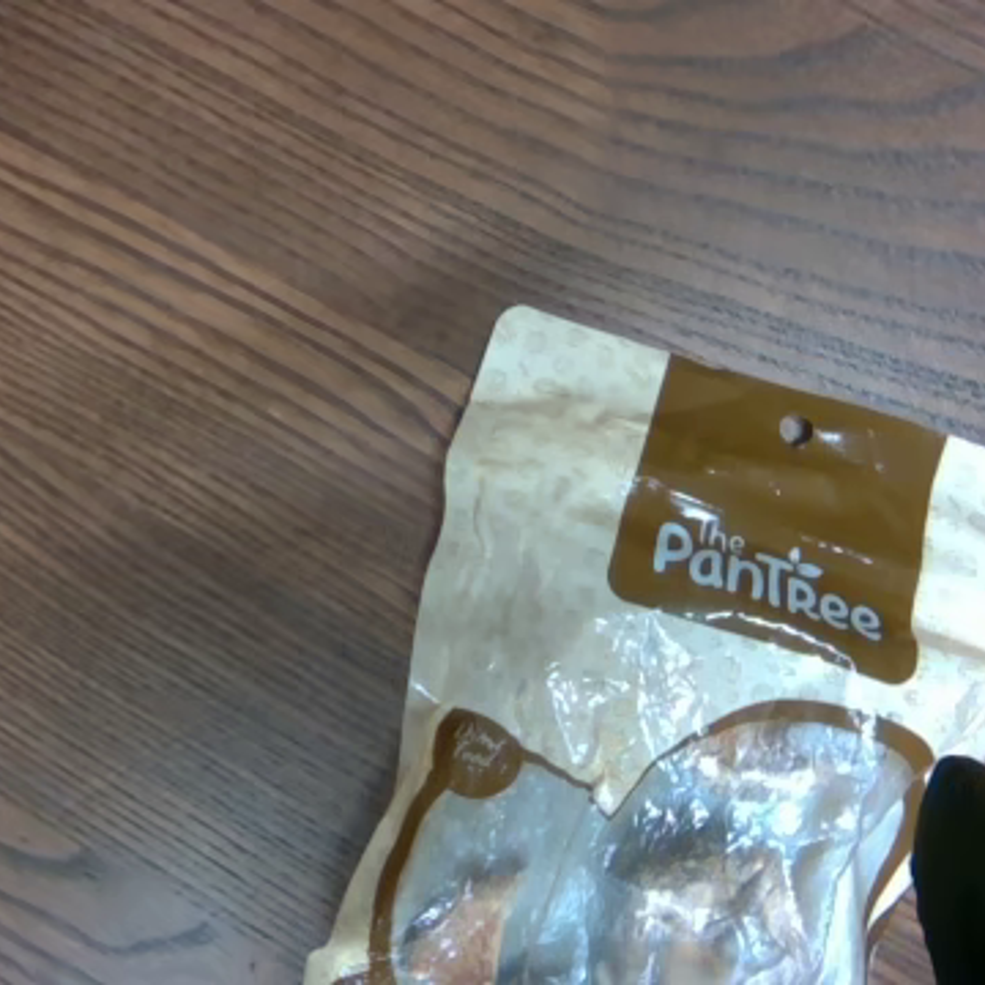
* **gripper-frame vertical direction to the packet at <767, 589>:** down
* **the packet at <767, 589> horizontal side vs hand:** right
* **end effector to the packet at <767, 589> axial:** 9.8 cm
